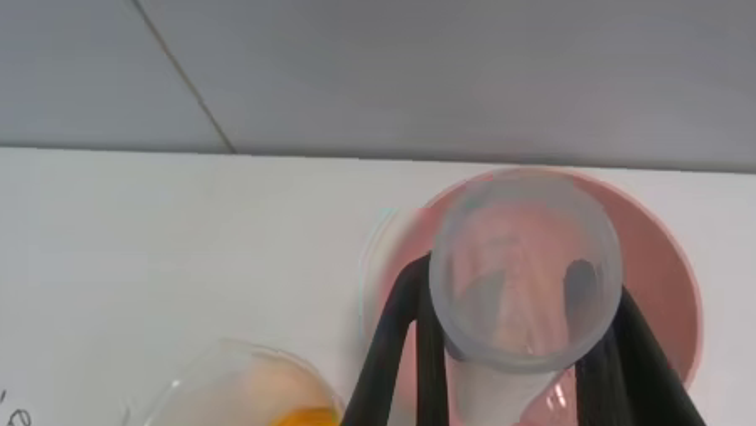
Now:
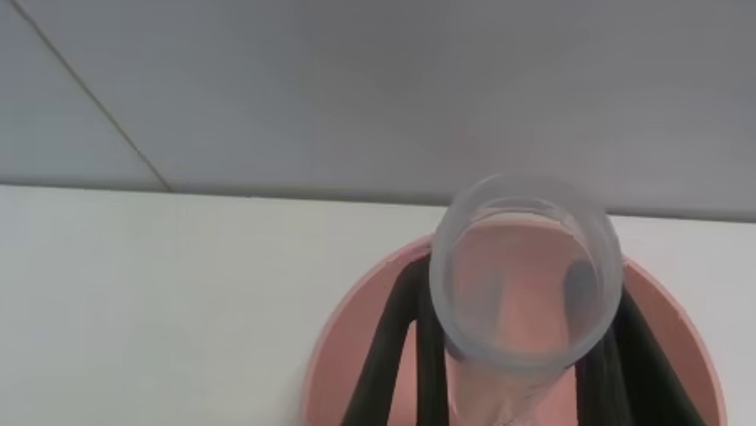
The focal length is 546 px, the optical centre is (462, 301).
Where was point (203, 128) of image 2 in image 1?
[270, 95]
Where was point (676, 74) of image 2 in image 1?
[667, 45]
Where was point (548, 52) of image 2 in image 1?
[564, 28]
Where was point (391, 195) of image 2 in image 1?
[425, 152]
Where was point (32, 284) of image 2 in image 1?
[123, 232]
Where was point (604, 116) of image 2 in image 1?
[608, 81]
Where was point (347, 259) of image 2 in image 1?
[390, 207]
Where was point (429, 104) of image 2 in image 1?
[464, 72]
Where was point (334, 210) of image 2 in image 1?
[376, 166]
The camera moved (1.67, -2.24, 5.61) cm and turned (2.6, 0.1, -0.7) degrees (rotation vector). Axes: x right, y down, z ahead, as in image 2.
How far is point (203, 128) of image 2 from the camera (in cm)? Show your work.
Same point in image 1: (270, 95)
Lens distortion: small
With the camera's turn undone = (270, 95) rotated by (-2.6, -0.1, 0.7) degrees = (274, 120)
Disparity in x = 274 − 203 = 71 px
Pixels from centre = 274 − 462 = -188 px
Depth = (focal length × move right − pixels from centre × move ahead) / disparity = (546 × 1.67 − (-188) × 5.61) / 71 = (911.82 − (-1054.68)) / 71 = 1966.5 / 71 = 27.7 cm
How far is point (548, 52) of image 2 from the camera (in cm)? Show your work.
Same point in image 1: (564, 28)
Lens distortion: small
With the camera's turn undone = (564, 28) rotated by (-2.6, -0.1, 0.7) degrees = (564, 60)
Disparity in x = 564 − 548 = 16 px
Pixels from centre = 564 − 462 = 102 px
Depth = (focal length × move right − pixels from centre × move ahead) / disparity = (546 × 1.67 − 102 × 5.61) / 16 = (911.82 − 572.22) / 16 = 339.6 / 16 = 21.2 cm
